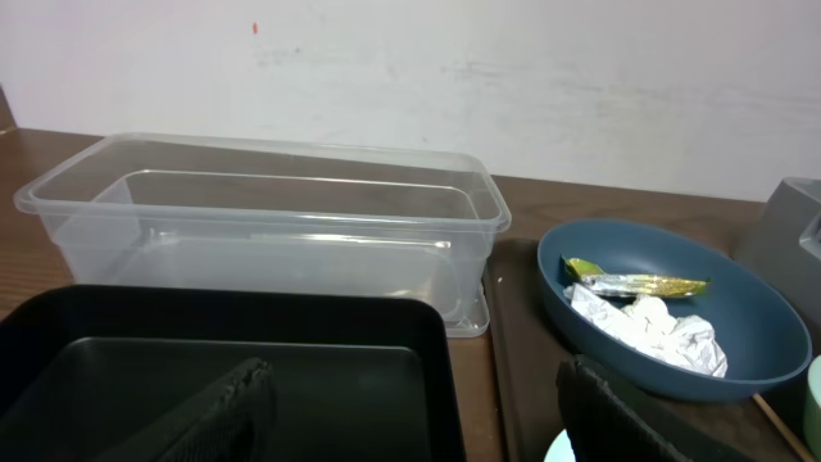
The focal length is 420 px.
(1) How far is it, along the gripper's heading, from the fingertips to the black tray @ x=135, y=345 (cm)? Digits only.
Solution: 15.4
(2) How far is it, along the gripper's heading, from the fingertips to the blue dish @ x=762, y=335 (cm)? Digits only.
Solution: 18.2
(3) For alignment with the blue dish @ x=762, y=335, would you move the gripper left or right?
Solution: right
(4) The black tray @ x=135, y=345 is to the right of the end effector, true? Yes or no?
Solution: no
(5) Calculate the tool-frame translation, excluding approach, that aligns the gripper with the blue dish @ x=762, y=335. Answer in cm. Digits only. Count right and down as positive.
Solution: 27.2, 14.1
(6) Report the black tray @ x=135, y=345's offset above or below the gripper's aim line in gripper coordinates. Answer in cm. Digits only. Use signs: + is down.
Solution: 12.8
